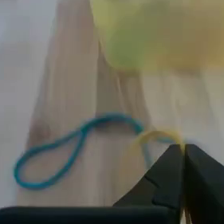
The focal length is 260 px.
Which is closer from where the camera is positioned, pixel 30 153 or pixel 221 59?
pixel 30 153

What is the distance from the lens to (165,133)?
179mm

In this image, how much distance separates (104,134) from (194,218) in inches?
4.15

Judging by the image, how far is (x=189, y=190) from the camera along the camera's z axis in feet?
0.288

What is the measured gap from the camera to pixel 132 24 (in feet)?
0.578

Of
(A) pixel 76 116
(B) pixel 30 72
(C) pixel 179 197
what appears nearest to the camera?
(C) pixel 179 197

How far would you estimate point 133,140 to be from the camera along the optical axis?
0.581 feet

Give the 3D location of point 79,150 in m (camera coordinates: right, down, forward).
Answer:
(-0.020, 0.025, 0.175)

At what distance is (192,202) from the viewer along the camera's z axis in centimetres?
8.5

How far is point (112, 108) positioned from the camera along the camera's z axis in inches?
7.66

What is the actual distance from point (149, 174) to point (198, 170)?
0.051 ft

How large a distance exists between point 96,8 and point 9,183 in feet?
0.395

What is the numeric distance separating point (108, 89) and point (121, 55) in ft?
0.093

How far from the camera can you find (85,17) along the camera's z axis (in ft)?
0.889

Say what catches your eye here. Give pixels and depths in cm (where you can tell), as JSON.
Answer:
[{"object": "bin", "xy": [209, 17], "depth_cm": 16.9}, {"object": "yellow band", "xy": [157, 138]}]

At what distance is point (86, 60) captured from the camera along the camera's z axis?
0.229 metres

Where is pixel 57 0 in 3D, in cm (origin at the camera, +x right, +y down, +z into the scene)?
(-5.7, -12.1, 29.3)

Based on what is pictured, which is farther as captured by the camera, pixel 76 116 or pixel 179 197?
pixel 76 116
